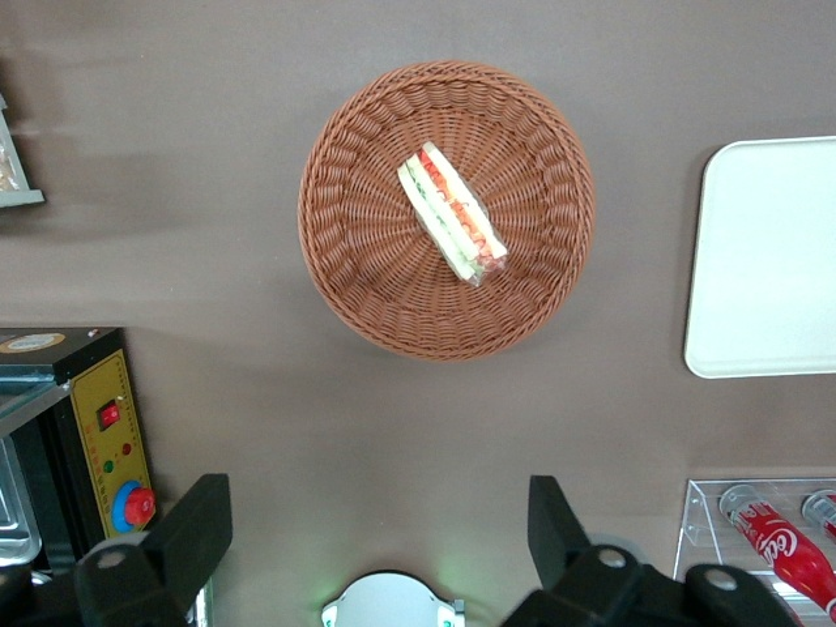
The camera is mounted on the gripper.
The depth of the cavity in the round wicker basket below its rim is 44 mm.
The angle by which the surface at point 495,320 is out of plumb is 37 deg.
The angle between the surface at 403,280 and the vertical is 88 deg.
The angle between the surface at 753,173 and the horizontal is 0 deg.
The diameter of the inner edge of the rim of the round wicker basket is 274 mm.
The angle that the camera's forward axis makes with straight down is 17 deg.
